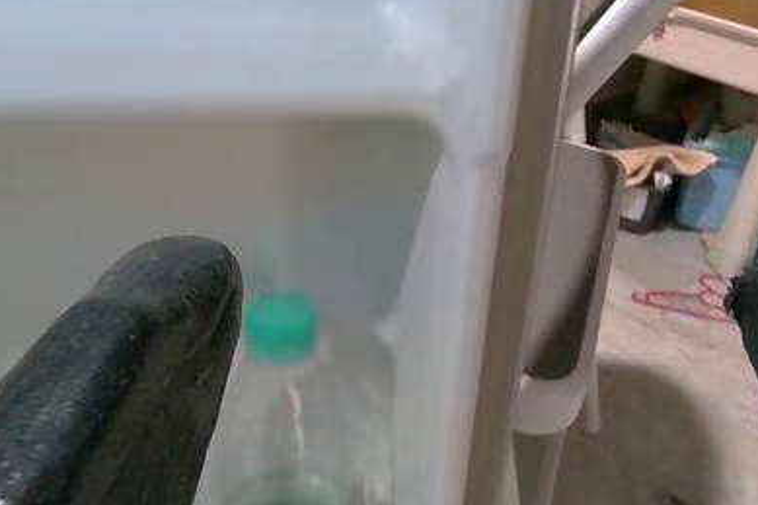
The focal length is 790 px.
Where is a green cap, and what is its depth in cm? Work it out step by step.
Pixel: (279, 324)
Endpoints: (280, 295), (280, 363)
Span in pixels = 363 - 295 = 68 px
True span: about 2.9 cm
Depth = focal length * true span / span in pixels = 790 * 2.9 / 68 = 33.7 cm
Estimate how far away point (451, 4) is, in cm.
24.1
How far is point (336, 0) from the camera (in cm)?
26.7
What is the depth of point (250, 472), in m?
0.363
